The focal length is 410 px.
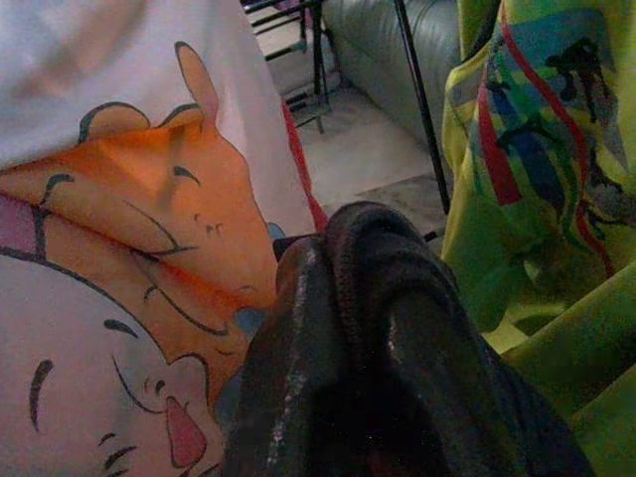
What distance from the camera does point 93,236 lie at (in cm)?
13.5

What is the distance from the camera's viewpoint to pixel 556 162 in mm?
230

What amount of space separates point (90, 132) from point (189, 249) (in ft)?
0.18

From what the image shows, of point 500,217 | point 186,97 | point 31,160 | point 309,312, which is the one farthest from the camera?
point 500,217

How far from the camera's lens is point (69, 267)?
0.418 feet

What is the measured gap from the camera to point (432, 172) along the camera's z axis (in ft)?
3.41

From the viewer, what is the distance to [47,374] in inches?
4.62

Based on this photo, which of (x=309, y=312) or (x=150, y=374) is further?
(x=150, y=374)

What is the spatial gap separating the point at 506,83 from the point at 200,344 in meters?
0.21

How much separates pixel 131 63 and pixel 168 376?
11.9 cm

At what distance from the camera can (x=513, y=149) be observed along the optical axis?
0.24 metres

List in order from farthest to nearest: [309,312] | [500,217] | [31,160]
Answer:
[500,217]
[31,160]
[309,312]

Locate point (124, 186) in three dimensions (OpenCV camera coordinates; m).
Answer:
(-0.070, -0.019, 0.142)

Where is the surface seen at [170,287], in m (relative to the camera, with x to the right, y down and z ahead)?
(-0.058, 0.018, 0.152)

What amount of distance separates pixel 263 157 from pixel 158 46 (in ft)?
0.27

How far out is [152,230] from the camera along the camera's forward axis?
5.74 inches

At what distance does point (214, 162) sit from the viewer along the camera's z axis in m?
0.20

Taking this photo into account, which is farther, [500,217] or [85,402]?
[500,217]

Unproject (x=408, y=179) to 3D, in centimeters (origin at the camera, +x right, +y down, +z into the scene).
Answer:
(22.3, -15.6, 104.2)

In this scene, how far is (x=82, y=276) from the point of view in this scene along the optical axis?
130mm

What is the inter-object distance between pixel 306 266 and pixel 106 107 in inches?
4.52

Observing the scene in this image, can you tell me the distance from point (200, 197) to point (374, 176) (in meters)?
0.92

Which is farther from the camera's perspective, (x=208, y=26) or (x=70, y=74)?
(x=208, y=26)
